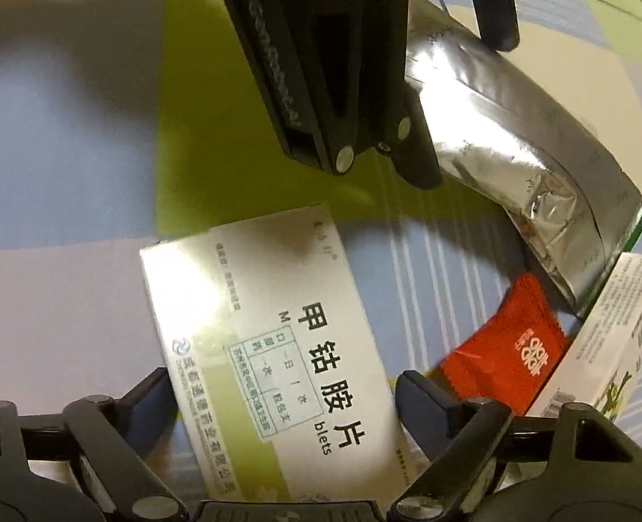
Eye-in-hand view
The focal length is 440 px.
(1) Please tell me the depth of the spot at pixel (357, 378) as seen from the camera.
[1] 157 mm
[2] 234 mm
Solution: [1] 157 mm
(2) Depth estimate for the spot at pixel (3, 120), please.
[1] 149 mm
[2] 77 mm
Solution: [1] 149 mm
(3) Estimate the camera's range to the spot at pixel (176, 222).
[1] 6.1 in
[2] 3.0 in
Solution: [1] 6.1 in
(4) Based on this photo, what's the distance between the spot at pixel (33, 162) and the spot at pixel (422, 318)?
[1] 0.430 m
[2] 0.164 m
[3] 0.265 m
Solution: [2] 0.164 m
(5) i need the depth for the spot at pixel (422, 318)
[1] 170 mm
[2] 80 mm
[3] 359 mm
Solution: [1] 170 mm
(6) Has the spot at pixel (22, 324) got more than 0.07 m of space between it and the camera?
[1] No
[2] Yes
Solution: [2] Yes
